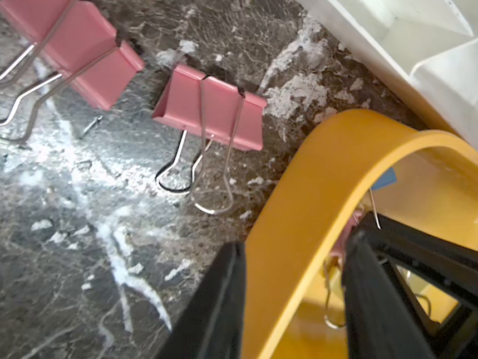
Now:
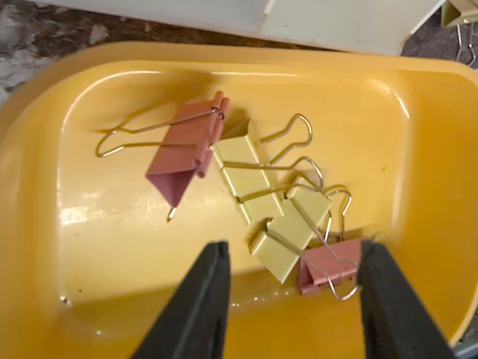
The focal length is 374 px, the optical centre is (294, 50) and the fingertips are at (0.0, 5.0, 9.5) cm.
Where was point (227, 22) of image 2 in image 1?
[464, 130]
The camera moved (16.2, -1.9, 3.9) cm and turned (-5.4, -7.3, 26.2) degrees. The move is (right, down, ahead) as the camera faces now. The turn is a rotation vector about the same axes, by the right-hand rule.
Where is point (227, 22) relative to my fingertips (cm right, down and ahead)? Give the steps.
Same point in image 1: (464, 130)
Lens distortion: small
Without the rotation = (464, 130) rotated by (5.4, 7.3, -26.2) degrees = (534, 0)
Shift in x = 534 - 227 = 307 px
Pixels from centre = 534 - 294 = 240 px
Depth = (focal length × move right - pixels from centre × move ahead) / shift = (374 × 16.2 - 240 × 3.9) / 307 = (6058.8 - 936) / 307 = 5122.8 / 307 = 16.7 cm
Right of the camera = (x - centre x) × depth / focal length = (227 - 294) × 16.7 / 374 = -3.0 cm
Down from the camera = (y - centre y) × depth / focal length = (22 - 50) × 16.7 / 374 = -1.3 cm
Offset = (right, down, depth) - fingertips = (-3.0, -1.3, 16.7) - (0.0, 5.0, 9.5) = (-3.0, -6.3, 7.2) cm
Would the fingertips close on that exact spot? no
